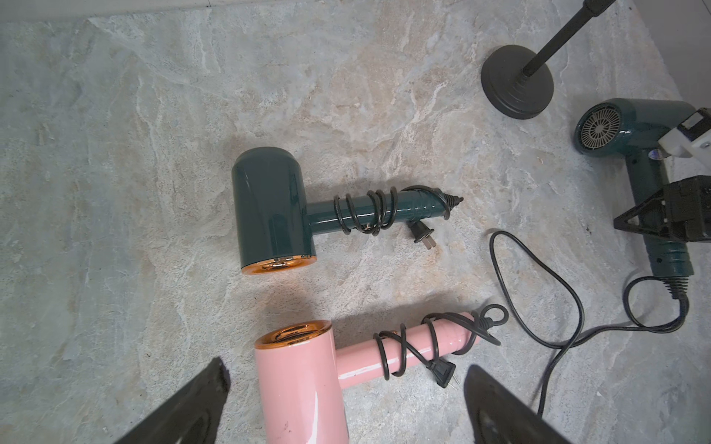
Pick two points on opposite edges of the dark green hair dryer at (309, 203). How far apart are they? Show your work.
Actual span ≈ 21.4 cm
Opposite edges: (235, 213), (436, 188)
Span in pixels = √((436 − 235)² + (213 − 188)²) = 203 px
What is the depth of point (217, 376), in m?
0.086
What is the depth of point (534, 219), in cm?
34.7
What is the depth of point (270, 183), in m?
0.234
